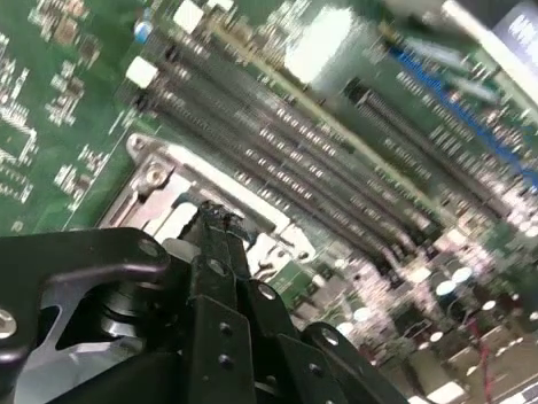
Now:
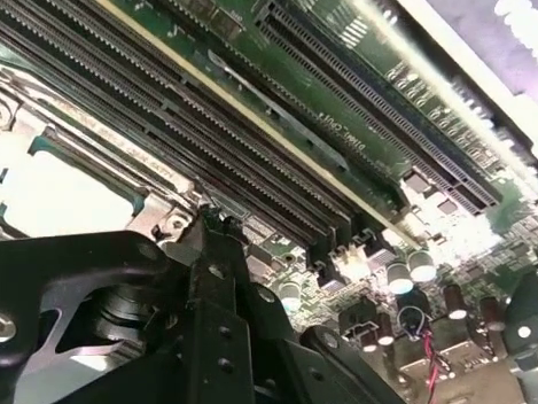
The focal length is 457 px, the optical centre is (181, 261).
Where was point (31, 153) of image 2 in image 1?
[174, 206]
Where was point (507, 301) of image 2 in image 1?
[515, 295]
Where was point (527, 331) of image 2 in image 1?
[537, 314]
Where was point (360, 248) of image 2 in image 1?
[421, 256]
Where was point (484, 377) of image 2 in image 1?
[515, 353]
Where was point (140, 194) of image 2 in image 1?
[253, 232]
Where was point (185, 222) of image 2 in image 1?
[286, 252]
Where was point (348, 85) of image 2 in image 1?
[413, 141]
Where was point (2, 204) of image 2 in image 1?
hidden
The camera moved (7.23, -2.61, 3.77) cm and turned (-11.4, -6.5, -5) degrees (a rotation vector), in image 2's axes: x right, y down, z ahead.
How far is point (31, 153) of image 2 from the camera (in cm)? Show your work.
In image 1: (174, 206)
Lens distortion: small
Corrected for the turn = (174, 206) rotated by (11.4, 6.5, 5) degrees = (236, 112)
Shift in x = 236 - 31 = 205 px
Pixels from centre = 236 - 181 = 55 px
Depth = (focal length * move right - pixels from centre * move ahead) / shift = (457 * 7.23 - 55 * 3.77) / 205 = (3304.11 - 207.35) / 205 = 3096.76 / 205 = 15.1 cm
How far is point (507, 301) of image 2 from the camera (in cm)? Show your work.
In image 1: (515, 295)
Lens distortion: too large to triangulate
Estimated depth ≈ 17.0 cm
